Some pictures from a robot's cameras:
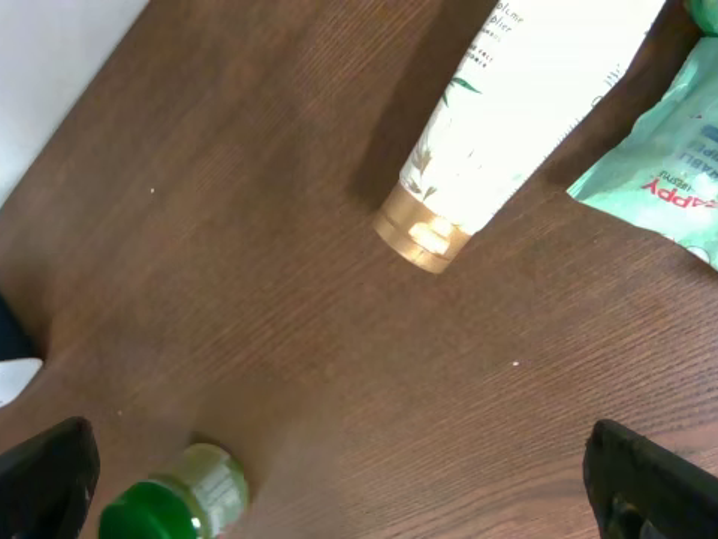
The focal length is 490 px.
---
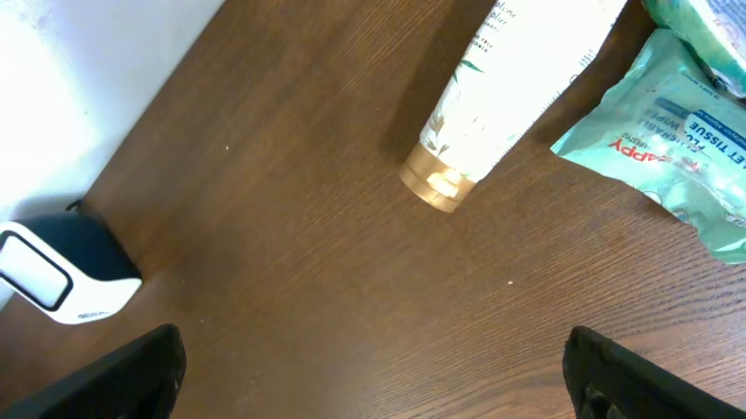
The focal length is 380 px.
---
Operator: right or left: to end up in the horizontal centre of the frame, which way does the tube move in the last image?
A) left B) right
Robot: A
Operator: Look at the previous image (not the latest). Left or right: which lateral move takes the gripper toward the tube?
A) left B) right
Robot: B
